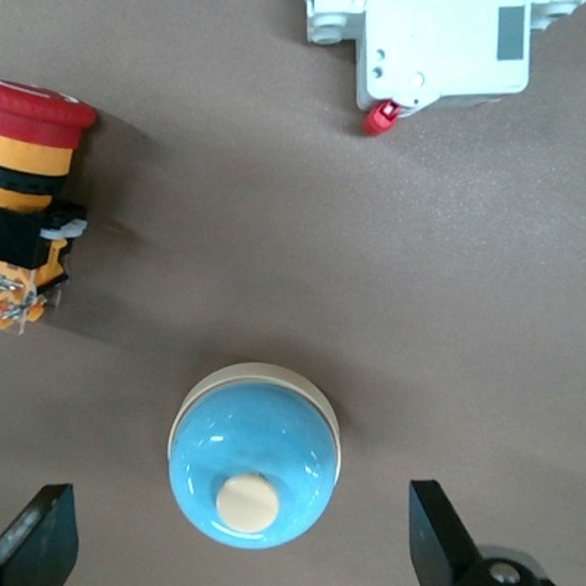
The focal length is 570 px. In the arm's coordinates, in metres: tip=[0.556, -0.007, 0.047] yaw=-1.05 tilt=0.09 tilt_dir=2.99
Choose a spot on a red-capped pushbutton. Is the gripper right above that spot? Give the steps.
Red-capped pushbutton: at (13, 196)
Where the gripper would land: (248, 462)
Offset right in the image ≈ -0.071 m
Offset up in the image ≈ 0.085 m
Image right, in the arm's axes = (cos(yaw), sin(yaw)) = (cos(-1.05), sin(-1.05)) = (0.498, -0.867)
Image up, in the arm's axes = (-sin(yaw), cos(yaw)) = (0.867, 0.498)
Move = offset right × image right + offset up × image up = -0.071 × (0.498, -0.867) + 0.085 × (0.867, 0.498) = (0.038, 0.104) m
New position = tip + move = (0.556, -0.007) + (0.038, 0.104) = (0.594, 0.097) m
Distance to move = √(0.038² + 0.104²) = 0.111 m
Lined up (within 0.02 m)? 0.111 ≥ 0.02, so no
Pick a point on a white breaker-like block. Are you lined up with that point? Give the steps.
White breaker-like block: at (453, 12)
Where the gripper would land: (248, 462)
Offset right in the image ≈ 0.060 m
Offset up in the image ≈ 0.132 m
Image right, in the arm's axes = (cos(yaw), sin(yaw)) = (cos(-1.05), sin(-1.05)) = (0.498, -0.867)
Image up, in the arm's axes = (-sin(yaw), cos(yaw)) = (0.867, 0.498)
Move = offset right × image right + offset up × image up = 0.060 × (0.498, -0.867) + 0.132 × (0.867, 0.498) = (0.144, 0.014) m
New position = tip + move = (0.556, -0.007) + (0.144, 0.014) = (0.700, 0.007) m
Distance to move = √(0.144² + 0.014²) = 0.145 m
Lined up (within 0.02 m)? 0.145 ≥ 0.02, so no
